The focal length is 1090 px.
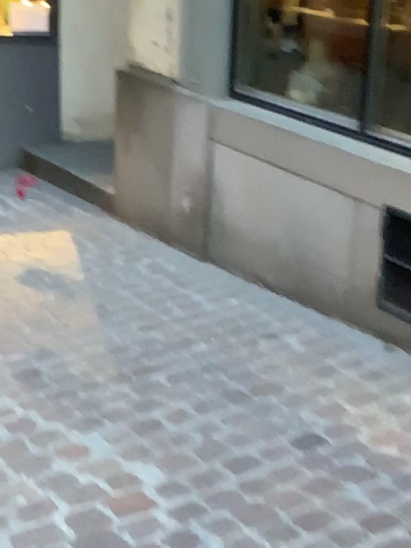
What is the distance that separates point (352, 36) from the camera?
12.7 ft

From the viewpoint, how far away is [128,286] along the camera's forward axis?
415 centimetres

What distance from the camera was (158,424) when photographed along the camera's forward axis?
117 inches

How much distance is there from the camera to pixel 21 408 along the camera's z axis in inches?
122

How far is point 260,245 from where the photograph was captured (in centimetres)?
407

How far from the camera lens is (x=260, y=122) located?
13.1 ft

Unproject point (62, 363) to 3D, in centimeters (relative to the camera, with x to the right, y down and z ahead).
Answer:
(-44, 27, 342)

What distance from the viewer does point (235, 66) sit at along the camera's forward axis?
425 cm

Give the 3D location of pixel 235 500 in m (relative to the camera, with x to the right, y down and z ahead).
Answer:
(0.07, 0.52, 2.56)

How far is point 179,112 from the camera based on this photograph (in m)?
4.45

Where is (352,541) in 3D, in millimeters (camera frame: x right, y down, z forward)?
(313, 563, 2373)

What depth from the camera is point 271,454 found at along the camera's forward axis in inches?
110
